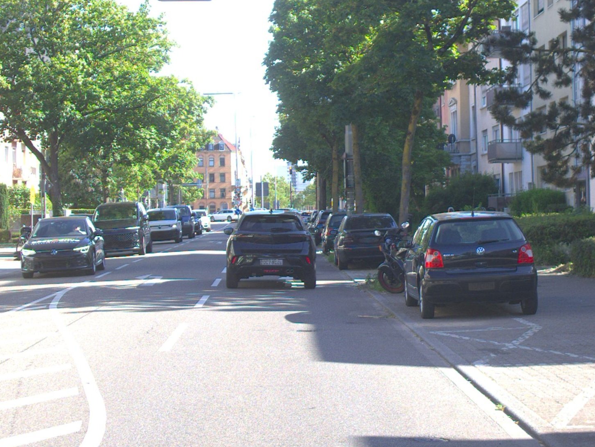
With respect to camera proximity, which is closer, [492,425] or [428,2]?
[492,425]

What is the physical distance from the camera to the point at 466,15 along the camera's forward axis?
26.1 meters

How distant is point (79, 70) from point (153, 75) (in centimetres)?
338

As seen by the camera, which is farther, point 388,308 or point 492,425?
point 388,308

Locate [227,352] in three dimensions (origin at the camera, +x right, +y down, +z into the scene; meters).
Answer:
(-0.75, 1.38, 15.08)

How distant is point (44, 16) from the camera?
52.3m

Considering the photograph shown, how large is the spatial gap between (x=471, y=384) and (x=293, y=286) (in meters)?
15.2

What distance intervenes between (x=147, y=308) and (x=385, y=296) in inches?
208

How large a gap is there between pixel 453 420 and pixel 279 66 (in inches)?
1159

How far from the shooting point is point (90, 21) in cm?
5375

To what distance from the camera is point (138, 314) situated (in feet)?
66.1

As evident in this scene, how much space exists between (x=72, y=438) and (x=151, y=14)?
149 ft

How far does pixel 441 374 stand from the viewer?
1312 centimetres

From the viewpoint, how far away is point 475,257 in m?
19.0

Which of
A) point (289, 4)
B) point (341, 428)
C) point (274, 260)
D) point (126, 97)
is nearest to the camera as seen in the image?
point (341, 428)

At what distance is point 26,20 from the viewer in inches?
2058

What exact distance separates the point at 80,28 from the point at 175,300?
31522 millimetres

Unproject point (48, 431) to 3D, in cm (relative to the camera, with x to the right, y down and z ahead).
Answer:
(-174, 144, 973)

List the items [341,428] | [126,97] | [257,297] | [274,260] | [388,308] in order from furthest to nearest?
[126,97] → [274,260] → [257,297] → [388,308] → [341,428]

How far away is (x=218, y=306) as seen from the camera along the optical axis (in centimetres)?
2218

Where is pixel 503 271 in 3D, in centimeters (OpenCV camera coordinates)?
(279, 64, 1898)

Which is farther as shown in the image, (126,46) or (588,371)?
(126,46)

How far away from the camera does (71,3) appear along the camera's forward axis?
5091cm
